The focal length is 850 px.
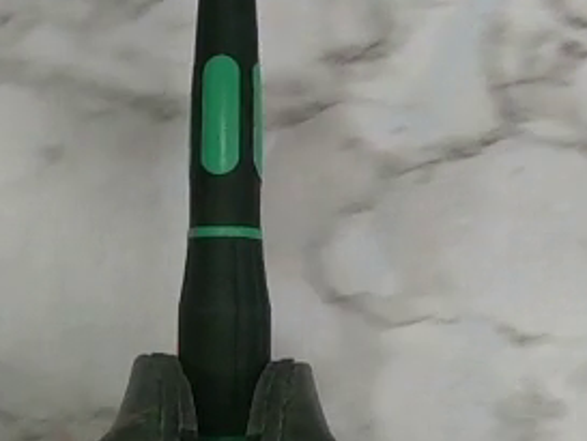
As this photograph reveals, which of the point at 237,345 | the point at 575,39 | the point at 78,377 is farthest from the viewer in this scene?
the point at 575,39

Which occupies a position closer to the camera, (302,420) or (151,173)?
(302,420)

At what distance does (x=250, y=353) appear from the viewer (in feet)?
0.447

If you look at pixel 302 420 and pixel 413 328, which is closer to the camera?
pixel 302 420

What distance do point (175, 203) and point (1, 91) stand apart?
0.050 meters

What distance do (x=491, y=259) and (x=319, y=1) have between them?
0.075 meters

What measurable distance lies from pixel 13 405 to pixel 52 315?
22 mm

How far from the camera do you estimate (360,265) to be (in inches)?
7.80

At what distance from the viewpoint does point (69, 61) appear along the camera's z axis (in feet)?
0.669

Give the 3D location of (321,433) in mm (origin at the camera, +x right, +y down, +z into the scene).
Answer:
(4, 27, 106)

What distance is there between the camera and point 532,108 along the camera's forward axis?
0.207m

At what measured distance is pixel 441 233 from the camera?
0.658 ft

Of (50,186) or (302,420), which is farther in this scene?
(50,186)

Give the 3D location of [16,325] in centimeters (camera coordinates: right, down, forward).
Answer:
(-6.4, 2.4, 19.2)

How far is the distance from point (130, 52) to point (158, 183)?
0.108ft

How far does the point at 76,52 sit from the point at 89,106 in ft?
0.045

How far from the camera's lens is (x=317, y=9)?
209 mm

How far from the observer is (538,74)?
0.686 ft

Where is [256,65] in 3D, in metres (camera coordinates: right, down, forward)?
(-0.007, -0.027, 0.151)

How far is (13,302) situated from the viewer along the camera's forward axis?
19.3 cm

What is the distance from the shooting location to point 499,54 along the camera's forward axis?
0.209m

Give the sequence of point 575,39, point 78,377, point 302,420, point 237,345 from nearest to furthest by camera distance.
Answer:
point 302,420 < point 237,345 < point 78,377 < point 575,39

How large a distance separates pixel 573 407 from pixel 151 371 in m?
0.109
